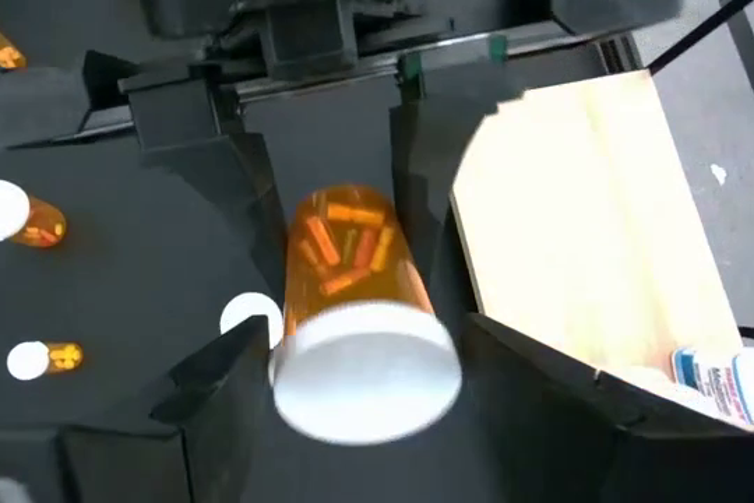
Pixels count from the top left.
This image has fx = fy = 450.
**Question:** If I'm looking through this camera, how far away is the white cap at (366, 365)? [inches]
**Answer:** approximately 4 inches

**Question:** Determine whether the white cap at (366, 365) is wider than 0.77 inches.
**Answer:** yep

